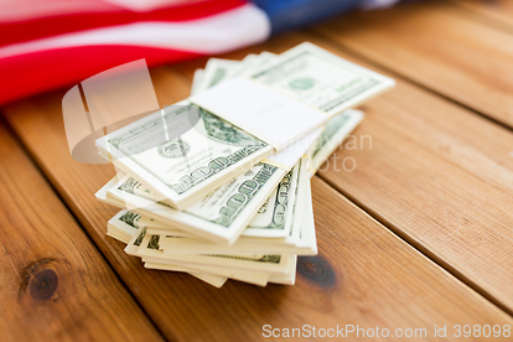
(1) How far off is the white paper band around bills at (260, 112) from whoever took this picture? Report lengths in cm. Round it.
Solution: 36 cm
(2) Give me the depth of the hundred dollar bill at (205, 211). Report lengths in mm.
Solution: 290 mm
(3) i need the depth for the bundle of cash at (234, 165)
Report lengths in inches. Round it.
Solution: 12 in
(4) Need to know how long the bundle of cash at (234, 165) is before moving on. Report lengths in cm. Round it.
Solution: 16 cm
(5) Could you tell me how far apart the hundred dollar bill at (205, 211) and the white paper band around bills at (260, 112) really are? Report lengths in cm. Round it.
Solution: 9 cm
